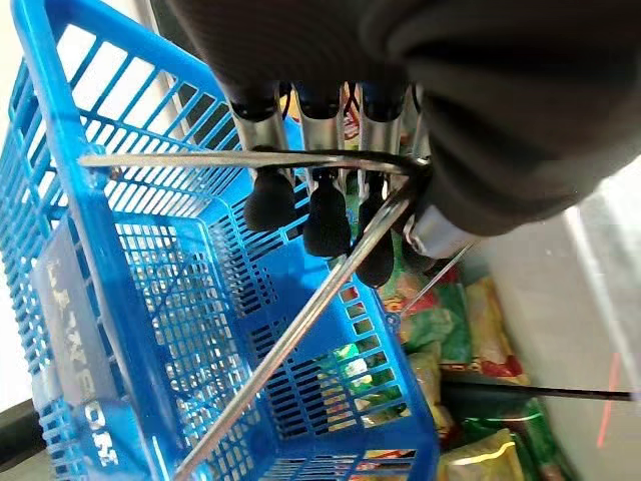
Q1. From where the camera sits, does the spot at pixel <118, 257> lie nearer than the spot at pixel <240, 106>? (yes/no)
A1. No.

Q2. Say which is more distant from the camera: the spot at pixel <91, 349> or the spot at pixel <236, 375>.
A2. spot at pixel <236, 375>

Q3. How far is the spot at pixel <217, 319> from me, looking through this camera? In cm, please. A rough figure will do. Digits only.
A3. 39

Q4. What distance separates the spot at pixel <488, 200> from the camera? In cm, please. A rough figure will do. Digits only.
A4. 7

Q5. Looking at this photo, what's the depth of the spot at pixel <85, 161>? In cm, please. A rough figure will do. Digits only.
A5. 14

